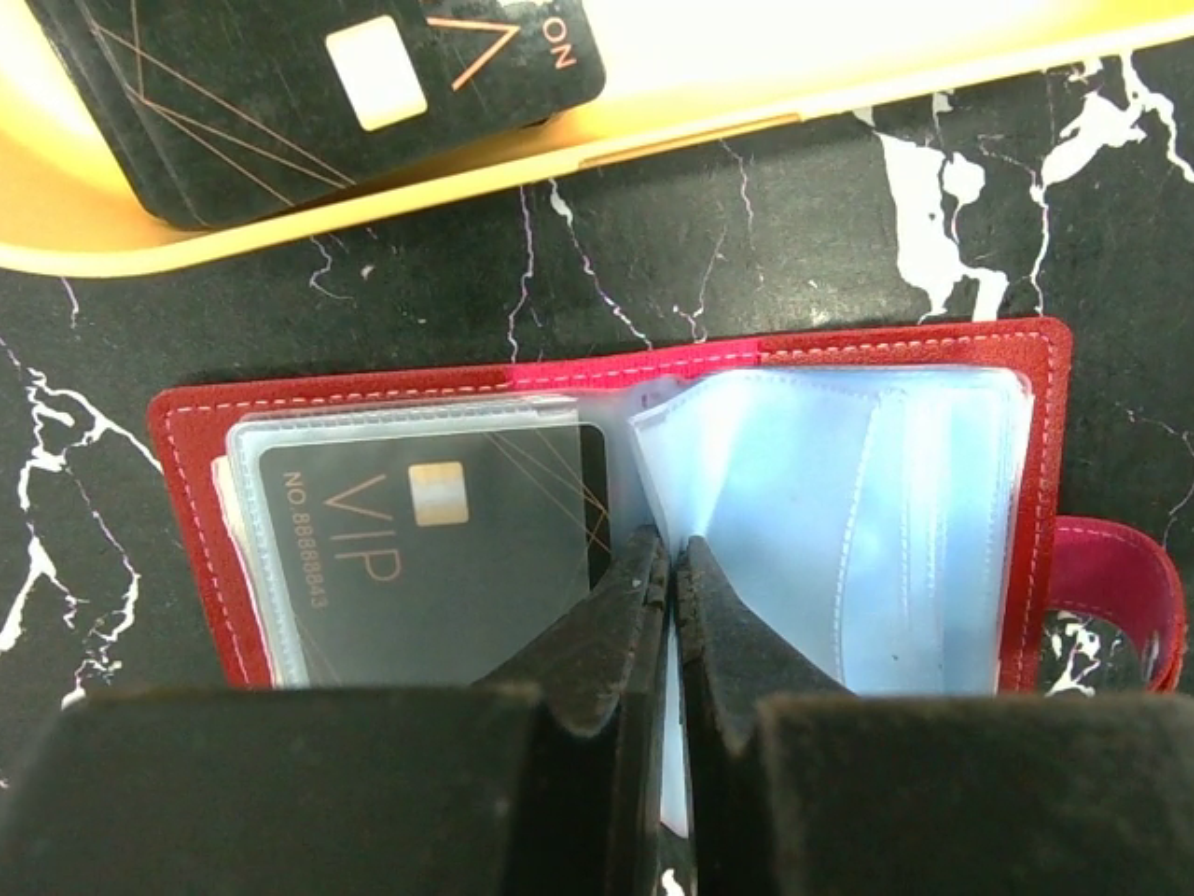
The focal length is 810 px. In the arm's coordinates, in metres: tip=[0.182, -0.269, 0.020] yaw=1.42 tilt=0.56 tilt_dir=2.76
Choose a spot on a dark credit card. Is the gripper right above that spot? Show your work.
Dark credit card: at (443, 531)
Going straight down, the gripper lands at: (667, 540)
Gap right in the image: about -0.041 m
Gap up in the image: about 0.007 m
Image right, in the arm's axes = (cos(yaw), sin(yaw)) = (cos(1.42), sin(1.42)) = (0.150, 0.989)
Image up, in the arm's axes = (-sin(yaw), cos(yaw)) = (-0.989, 0.150)
Move = gap right * image right + gap up * image up = -0.041 * (0.150, 0.989) + 0.007 * (-0.989, 0.150) = (-0.013, -0.039) m
Target = tip + move = (0.182, -0.269) + (-0.013, -0.039) = (0.169, -0.308) m
Distance to move = sqrt((-0.013)^2 + (-0.039)^2) = 0.041 m
Lined up (within 0.02 m)? 0.041 >= 0.02, so no
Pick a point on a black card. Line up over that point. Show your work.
Black card: at (265, 101)
Going straight down, the gripper lands at: (667, 540)
Gap right in the image: about -0.052 m
Gap up in the image: about 0.074 m
Image right, in the arm's axes = (cos(yaw), sin(yaw)) = (cos(1.42), sin(1.42)) = (0.150, 0.989)
Image up, in the arm's axes = (-sin(yaw), cos(yaw)) = (-0.989, 0.150)
Move = gap right * image right + gap up * image up = -0.052 * (0.150, 0.989) + 0.074 * (-0.989, 0.150) = (-0.081, -0.040) m
Target = tip + move = (0.182, -0.269) + (-0.081, -0.040) = (0.101, -0.309) m
Distance to move = sqrt((-0.081)^2 + (-0.040)^2) = 0.090 m
Already lined up (within 0.02 m)? 0.090 >= 0.02, so no
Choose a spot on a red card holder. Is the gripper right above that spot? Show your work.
Red card holder: at (1090, 568)
Going straight down, the gripper lands at: (667, 540)
Gap right in the image: about 0.086 m
Gap up in the image: about -0.009 m
Image right, in the arm's axes = (cos(yaw), sin(yaw)) = (cos(1.42), sin(1.42)) = (0.150, 0.989)
Image up, in the arm's axes = (-sin(yaw), cos(yaw)) = (-0.989, 0.150)
Move = gap right * image right + gap up * image up = 0.086 * (0.150, 0.989) + (-0.009) * (-0.989, 0.150) = (0.022, 0.084) m
Target = tip + move = (0.182, -0.269) + (0.022, 0.084) = (0.204, -0.185) m
Distance to move = sqrt(0.022^2 + 0.084^2) = 0.087 m
Lined up (within 0.02 m)? 0.087 >= 0.02, so no
